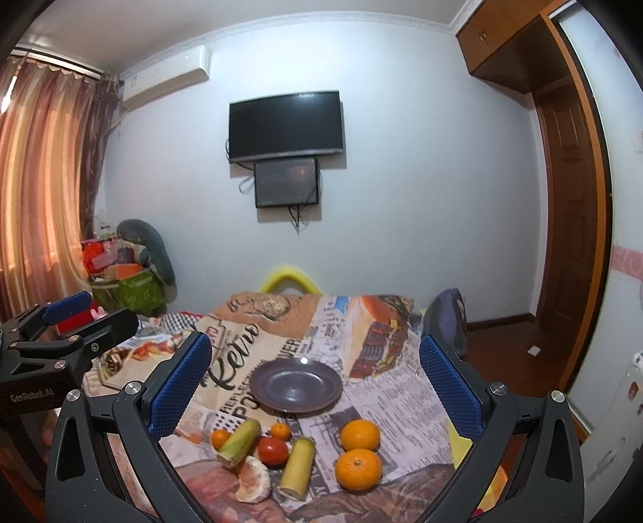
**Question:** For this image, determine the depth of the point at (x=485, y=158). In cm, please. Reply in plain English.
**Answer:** The camera sees the point at (x=485, y=158) at a depth of 135.3cm.

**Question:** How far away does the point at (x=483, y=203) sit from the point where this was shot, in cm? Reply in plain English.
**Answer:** The estimated depth of the point at (x=483, y=203) from the camera is 142.9cm.

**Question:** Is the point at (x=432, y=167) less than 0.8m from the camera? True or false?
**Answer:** False.

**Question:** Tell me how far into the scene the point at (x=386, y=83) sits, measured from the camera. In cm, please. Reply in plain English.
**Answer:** In this image, the depth of the point at (x=386, y=83) is roughly 129.5cm.

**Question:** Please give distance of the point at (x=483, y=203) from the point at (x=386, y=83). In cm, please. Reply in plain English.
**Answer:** The distance from the point at (x=483, y=203) to the point at (x=386, y=83) is 107.6cm.

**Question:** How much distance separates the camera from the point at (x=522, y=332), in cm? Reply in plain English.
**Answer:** The distance between the lens and the point at (x=522, y=332) is 146.3cm.

